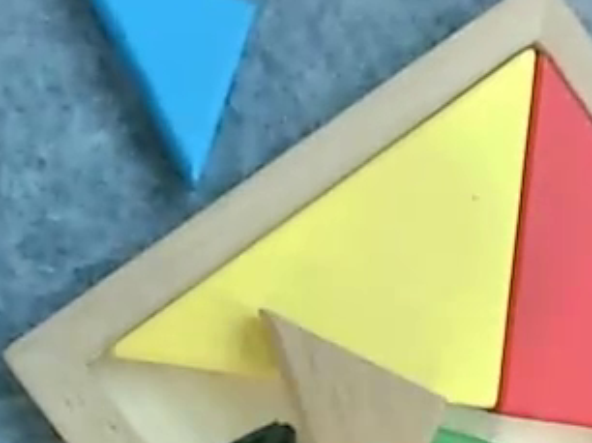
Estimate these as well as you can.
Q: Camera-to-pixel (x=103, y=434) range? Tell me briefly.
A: The camera is separated from pixel (x=103, y=434) by 0.14 metres.
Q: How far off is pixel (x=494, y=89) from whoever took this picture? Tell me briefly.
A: Looking through the camera, pixel (x=494, y=89) is about 0.16 metres away.
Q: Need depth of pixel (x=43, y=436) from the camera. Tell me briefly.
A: Judging by eye, pixel (x=43, y=436) is 0.15 metres from the camera.
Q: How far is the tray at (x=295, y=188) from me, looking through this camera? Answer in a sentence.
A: The camera is separated from the tray at (x=295, y=188) by 0.15 metres.
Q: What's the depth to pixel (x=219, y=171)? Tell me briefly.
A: Pixel (x=219, y=171) appears at a camera distance of 0.16 metres.
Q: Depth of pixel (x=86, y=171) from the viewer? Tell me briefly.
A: From the lens, pixel (x=86, y=171) is about 0.16 metres away.
